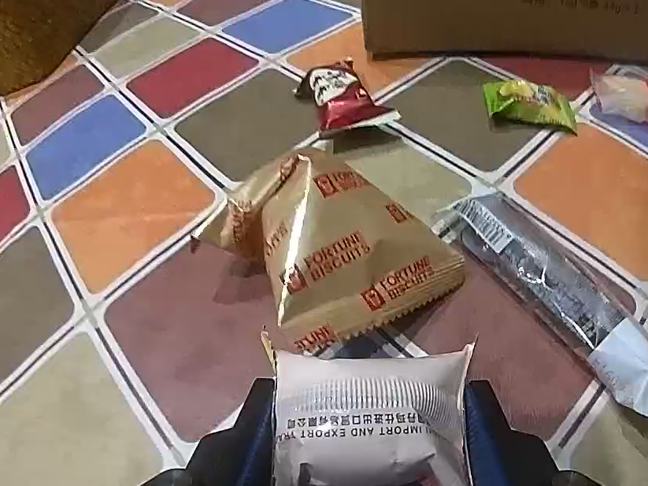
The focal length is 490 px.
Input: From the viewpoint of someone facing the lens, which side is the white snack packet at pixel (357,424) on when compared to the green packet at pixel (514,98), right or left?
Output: right
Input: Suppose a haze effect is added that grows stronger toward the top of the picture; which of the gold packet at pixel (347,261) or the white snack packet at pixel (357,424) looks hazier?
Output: the gold packet
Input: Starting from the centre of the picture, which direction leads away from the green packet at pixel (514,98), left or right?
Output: left
